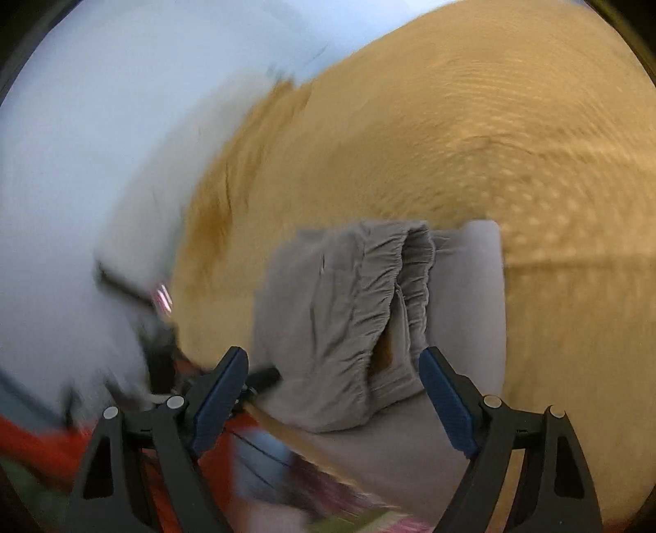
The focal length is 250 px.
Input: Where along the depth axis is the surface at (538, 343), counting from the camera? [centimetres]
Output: The surface at (538, 343) sits about 11.9 centimetres away.
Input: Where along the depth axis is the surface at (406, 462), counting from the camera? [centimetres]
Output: The surface at (406, 462) sits about 13.6 centimetres away.
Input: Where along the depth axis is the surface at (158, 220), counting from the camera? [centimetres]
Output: The surface at (158, 220) sits about 98.0 centimetres away.
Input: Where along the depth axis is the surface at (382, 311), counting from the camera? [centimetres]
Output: The surface at (382, 311) sits about 19.2 centimetres away.
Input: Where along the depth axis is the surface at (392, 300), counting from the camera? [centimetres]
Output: The surface at (392, 300) sits about 19.3 centimetres away.
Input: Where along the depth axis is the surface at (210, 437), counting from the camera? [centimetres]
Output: The surface at (210, 437) sits about 6.7 centimetres away.
